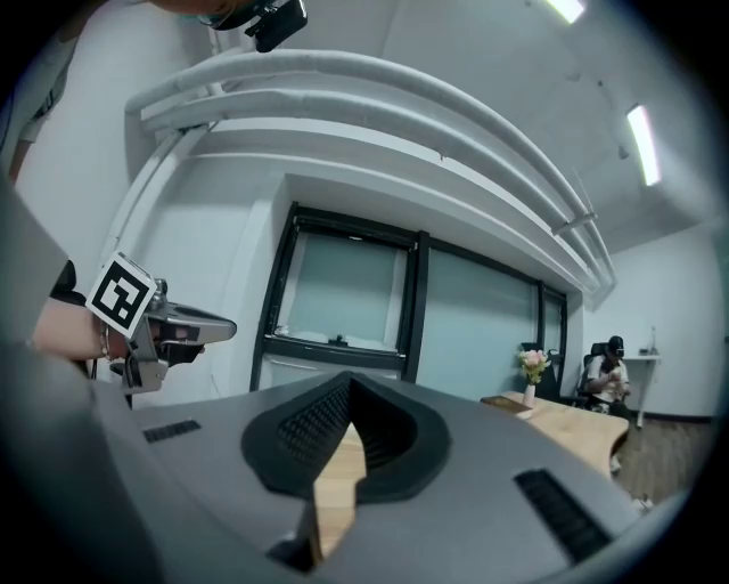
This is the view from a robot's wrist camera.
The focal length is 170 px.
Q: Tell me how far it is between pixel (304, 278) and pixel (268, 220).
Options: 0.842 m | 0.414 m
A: 0.414 m
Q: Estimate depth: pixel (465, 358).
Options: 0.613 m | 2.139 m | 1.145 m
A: 1.145 m
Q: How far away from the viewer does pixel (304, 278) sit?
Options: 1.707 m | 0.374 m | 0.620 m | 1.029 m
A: 1.029 m
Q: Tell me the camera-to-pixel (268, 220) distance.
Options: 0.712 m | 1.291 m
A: 0.712 m
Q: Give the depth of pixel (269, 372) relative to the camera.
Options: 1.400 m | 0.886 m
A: 0.886 m
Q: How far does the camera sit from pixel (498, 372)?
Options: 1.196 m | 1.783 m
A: 1.196 m
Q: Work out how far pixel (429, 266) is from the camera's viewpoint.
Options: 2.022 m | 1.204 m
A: 1.204 m
